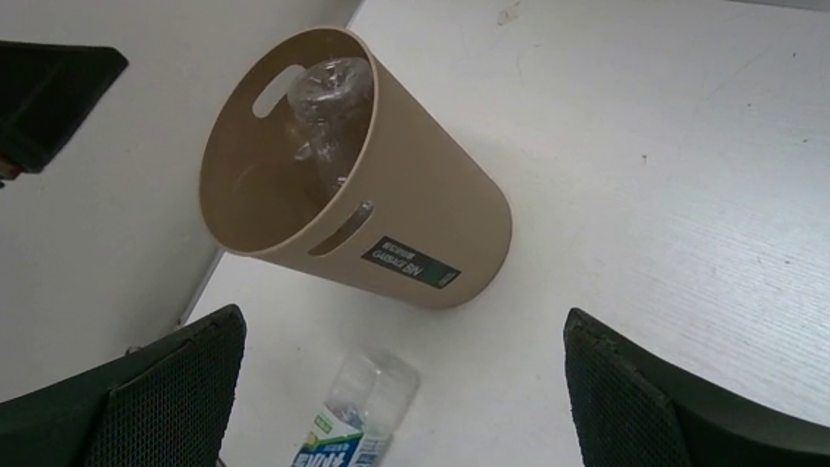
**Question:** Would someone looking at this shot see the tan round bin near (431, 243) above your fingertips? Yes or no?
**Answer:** yes

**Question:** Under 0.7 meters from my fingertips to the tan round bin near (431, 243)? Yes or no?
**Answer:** yes

